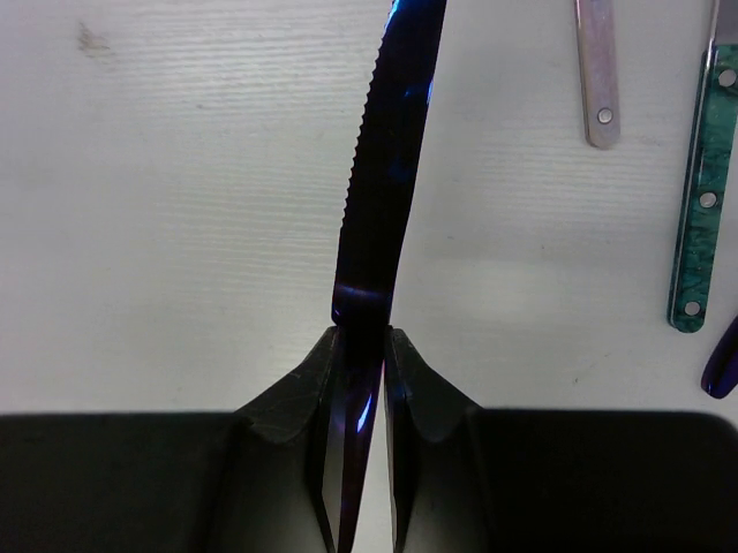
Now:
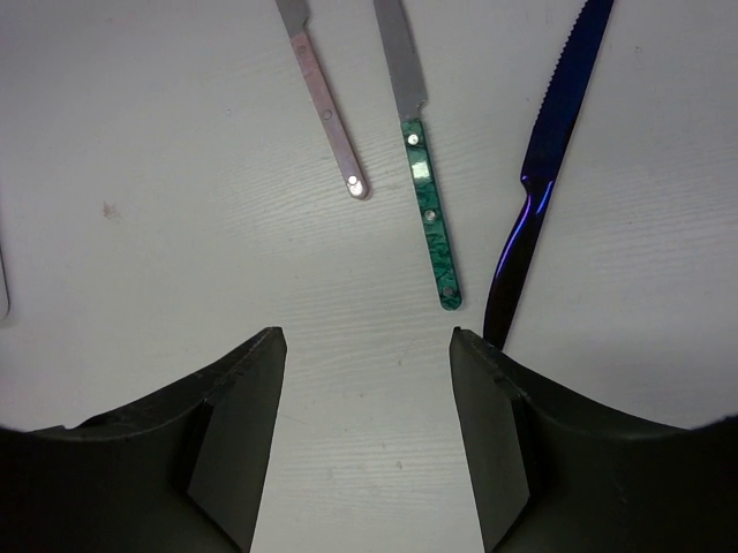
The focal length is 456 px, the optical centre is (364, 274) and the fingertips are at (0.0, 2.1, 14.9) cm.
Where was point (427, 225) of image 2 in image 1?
[697, 212]
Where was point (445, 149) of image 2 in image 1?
out of view
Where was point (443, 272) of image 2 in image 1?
[696, 282]
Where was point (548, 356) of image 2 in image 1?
out of view
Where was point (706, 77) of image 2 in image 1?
out of view
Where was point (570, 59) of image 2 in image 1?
out of view
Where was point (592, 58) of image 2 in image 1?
out of view
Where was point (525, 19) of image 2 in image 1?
out of view
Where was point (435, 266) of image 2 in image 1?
[686, 272]
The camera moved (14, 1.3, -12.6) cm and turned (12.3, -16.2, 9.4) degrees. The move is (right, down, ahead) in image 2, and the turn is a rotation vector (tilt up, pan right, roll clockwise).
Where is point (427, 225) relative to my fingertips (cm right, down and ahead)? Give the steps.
Match in image 1: (697, 212)
Lens distortion: small
Corrected for the turn = (697, 212) rotated by (-12.3, 16.2, -9.4) degrees = (929, 225)
Disparity in x = 929 - 427 = 502 px
Pixels from centre = 929 - 364 = 565 px
Depth = (focal length × move right - pixels from centre × move ahead) / disparity = (456 × 14 - 565 × (-12.6)) / 502 = (6384 - (-7119)) / 502 = 13503 / 502 = 26.9 cm
Right of the camera = (x - centre x) × depth / focal length = (427 - 364) × 26.9 / 456 = 3.7 cm
Down from the camera = (y - centre y) × depth / focal length = (225 - 274) × 26.9 / 456 = -2.9 cm
Offset = (right, down, depth) - fingertips = (3.7, -2.9, 26.9) - (0.0, 2.1, 14.9) = (3.7, -5.0, 12.0) cm
Would closing now pinch that exact spot? no
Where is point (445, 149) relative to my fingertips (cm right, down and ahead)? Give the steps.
Match in image 1: out of view, so can't triangulate
Depth by eye ≈ 26.7 cm
Right of the camera = (x - centre x) × depth / focal length = (445 - 364) × 26.7 / 456 = 4.7 cm
Down from the camera = (y - centre y) × depth / focal length = (149 - 274) × 26.7 / 456 = -7.3 cm
Offset = (right, down, depth) - fingertips = (4.7, -7.3, 26.7) - (0.0, 2.1, 14.9) = (4.7, -9.4, 11.8) cm
Would closing now pinch that exact spot? no
